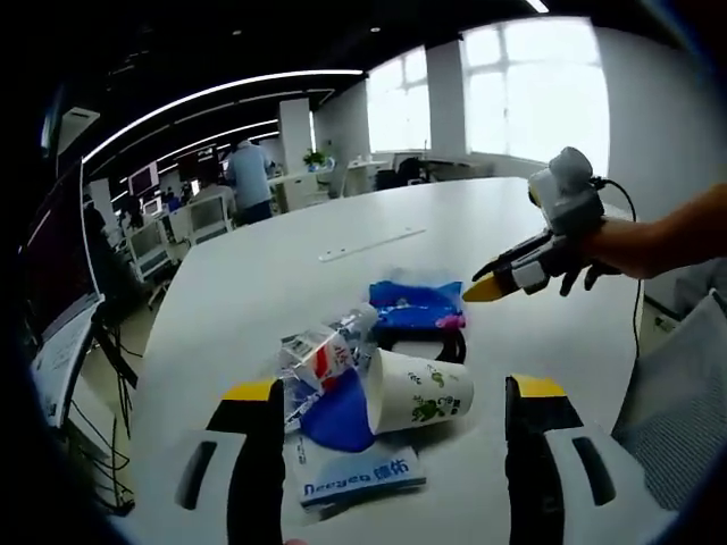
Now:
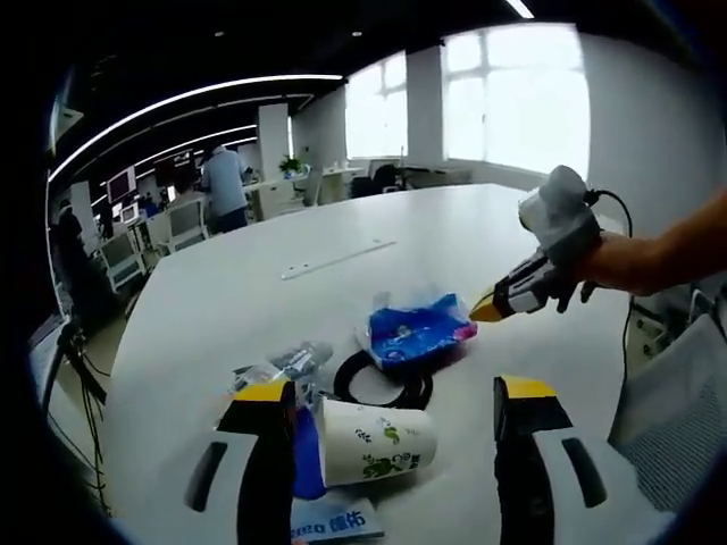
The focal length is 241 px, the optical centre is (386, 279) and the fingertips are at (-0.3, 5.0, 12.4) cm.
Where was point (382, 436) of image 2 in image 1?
[430, 380]
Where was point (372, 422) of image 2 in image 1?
[421, 368]
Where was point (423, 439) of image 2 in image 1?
[463, 385]
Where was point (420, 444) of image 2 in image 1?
[461, 389]
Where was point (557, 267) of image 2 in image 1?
[563, 237]
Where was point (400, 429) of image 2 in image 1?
[444, 375]
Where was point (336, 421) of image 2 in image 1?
[392, 367]
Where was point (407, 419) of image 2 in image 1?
[449, 368]
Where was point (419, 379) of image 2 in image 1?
[454, 344]
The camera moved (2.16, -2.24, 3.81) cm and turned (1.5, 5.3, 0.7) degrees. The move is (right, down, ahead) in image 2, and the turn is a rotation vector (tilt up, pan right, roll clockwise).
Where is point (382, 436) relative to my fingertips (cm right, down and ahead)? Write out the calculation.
Match in image 1: (430, 380)
Lens distortion: too large to triangulate
Depth by eye ≈ 13.7 cm
Right of the camera ≈ -0.3 cm
Down from the camera ≈ 10.5 cm
From the fingertips = (right, down, depth) − fingertips = (-0.3, 10.5, 13.7) − (-0.3, 5.0, 12.4) = (0.0, 5.5, 1.3) cm
Between the fingers? no
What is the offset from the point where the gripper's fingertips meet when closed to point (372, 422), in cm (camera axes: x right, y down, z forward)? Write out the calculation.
Match in image 1: (421, 368)
Lens distortion: too large to triangulate
Depth by eye ≈ 14.4 cm
Right of the camera ≈ -1.0 cm
Down from the camera ≈ 9.8 cm
From the fingertips = (right, down, depth) − fingertips = (-1.0, 9.8, 14.4) − (-0.3, 5.0, 12.4) = (-0.7, 4.8, 2.0) cm
Between the fingers? no
